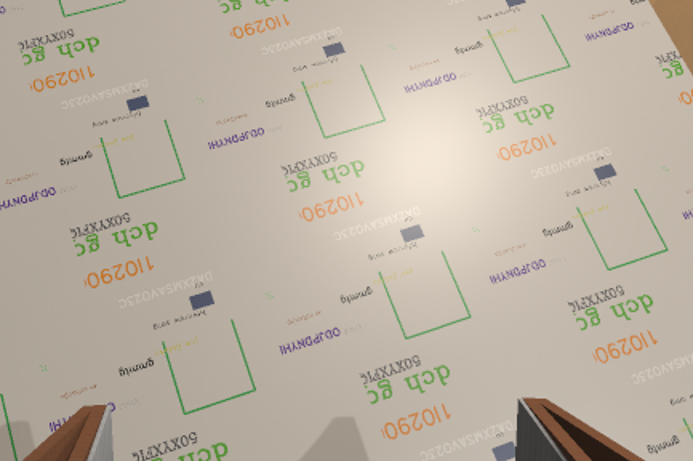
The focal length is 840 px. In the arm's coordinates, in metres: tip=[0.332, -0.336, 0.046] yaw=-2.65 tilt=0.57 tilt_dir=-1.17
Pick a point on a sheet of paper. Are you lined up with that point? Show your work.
Sheet of paper: pixel (298, 199)
Spot straight below the gripper: (287, 454)
Gap right in the image ≈ 0.004 m
Gap up in the image ≈ 0.056 m
Image right, in the arm's axes = (cos(yaw), sin(yaw)) = (cos(-2.65), sin(-2.65)) = (-0.882, -0.472)
Image up, in the arm's axes = (-sin(yaw), cos(yaw)) = (0.472, -0.882)
Move = gap right × image right + gap up × image up = 0.004 × (-0.882, -0.472) + 0.056 × (0.472, -0.882) = (0.023, -0.051) m
New position = tip + move = (0.332, -0.336) + (0.023, -0.051) = (0.355, -0.387) m
Length of the move = √(0.023² + (-0.051)²) = 0.056 m
Lined up (within 0.02 m)? 0.056 ≥ 0.02, so no
